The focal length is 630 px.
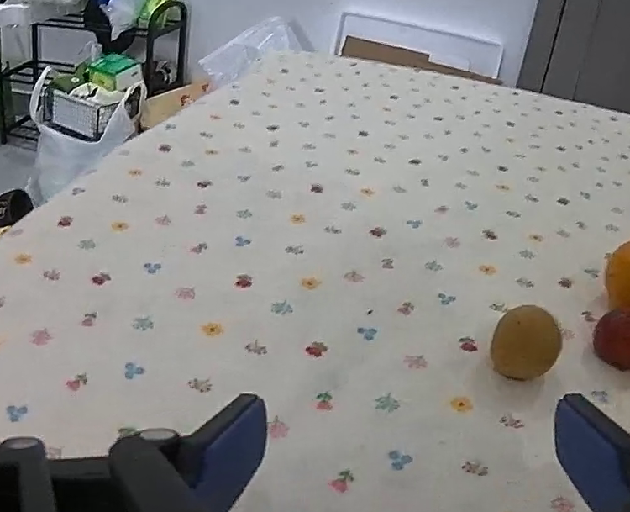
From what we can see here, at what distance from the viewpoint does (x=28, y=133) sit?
6.483 feet

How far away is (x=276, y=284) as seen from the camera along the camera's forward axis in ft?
0.81

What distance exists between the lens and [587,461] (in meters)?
0.11

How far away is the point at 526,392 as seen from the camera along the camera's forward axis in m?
0.21

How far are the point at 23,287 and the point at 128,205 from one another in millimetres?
73

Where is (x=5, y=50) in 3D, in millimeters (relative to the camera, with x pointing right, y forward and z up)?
(-1085, 1877, 685)

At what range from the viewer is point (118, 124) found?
156.3 centimetres

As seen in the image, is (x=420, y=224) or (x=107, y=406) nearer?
(x=107, y=406)

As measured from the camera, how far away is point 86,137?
5.210 ft

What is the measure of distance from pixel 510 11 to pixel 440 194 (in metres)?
1.47

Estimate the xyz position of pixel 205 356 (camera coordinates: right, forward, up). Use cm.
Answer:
(-3.8, 20.8, -3.4)

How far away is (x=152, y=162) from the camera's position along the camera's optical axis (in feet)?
1.06

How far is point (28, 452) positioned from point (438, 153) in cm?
32.6

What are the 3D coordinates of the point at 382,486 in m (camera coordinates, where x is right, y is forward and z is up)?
(0.018, 0.170, -0.066)

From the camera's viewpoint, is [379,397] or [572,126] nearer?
[379,397]

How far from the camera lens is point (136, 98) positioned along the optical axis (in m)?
1.60

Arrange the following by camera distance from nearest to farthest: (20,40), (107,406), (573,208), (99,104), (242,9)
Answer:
1. (107,406)
2. (573,208)
3. (99,104)
4. (242,9)
5. (20,40)

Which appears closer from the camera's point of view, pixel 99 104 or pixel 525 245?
pixel 525 245

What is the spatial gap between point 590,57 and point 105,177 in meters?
1.61

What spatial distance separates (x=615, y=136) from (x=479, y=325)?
0.31 metres

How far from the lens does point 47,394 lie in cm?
18.3

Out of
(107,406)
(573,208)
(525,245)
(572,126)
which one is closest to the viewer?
(107,406)

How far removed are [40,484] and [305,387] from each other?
0.413 ft
